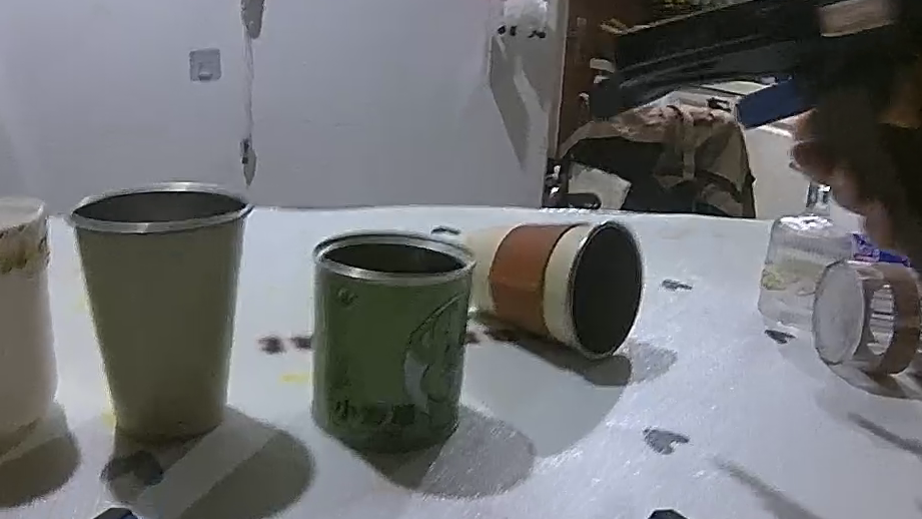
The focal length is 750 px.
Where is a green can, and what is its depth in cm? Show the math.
Position in the image: (390, 295)
Edge pixels: (313, 341), (464, 343)
Size in pixels = √((464 − 313)² + (343 − 341)²) = 151 px
Real size ≈ 6.8 cm
Distance from the camera = focal length × real size / size in pixels = 750 × 6.8 / 151 = 33.8 cm
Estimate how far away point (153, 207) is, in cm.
34.4
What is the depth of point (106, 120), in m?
1.222
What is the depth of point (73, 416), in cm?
34.4
